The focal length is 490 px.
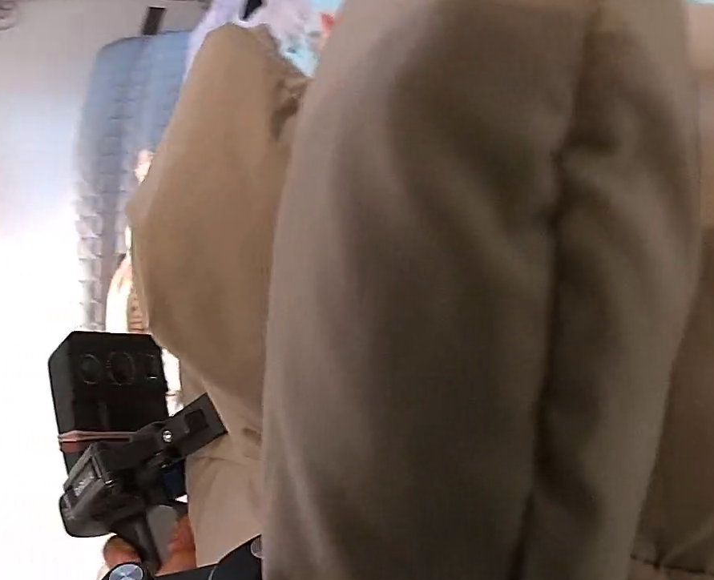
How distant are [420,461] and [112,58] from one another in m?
2.105

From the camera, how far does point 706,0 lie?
117 millimetres

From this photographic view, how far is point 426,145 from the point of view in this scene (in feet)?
0.153

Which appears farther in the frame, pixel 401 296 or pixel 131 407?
pixel 131 407

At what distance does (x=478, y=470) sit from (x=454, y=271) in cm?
2.0

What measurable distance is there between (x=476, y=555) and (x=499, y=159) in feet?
0.137

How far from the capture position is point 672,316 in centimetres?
4.4

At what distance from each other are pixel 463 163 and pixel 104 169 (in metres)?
1.775

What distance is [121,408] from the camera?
0.855ft

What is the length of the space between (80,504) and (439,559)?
0.219m

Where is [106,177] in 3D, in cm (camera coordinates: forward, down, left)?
(151.3, -39.1, 87.5)

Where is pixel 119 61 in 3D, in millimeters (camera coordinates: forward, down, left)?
(1628, -893, 970)

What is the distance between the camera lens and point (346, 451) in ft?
0.169

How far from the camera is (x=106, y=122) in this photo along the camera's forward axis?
155.4cm

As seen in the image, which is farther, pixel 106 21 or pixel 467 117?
pixel 106 21

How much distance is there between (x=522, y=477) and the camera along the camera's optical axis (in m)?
0.045

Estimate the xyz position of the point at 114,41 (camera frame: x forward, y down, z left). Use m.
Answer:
(1.692, -1.032, 1.062)

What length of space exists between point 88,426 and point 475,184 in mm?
264

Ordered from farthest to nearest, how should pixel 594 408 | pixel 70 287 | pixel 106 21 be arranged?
1. pixel 106 21
2. pixel 70 287
3. pixel 594 408

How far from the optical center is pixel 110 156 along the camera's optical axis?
1.527 m

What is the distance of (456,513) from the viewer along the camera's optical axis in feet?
0.154

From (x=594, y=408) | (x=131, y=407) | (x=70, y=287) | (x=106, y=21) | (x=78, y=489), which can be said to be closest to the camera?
(x=594, y=408)
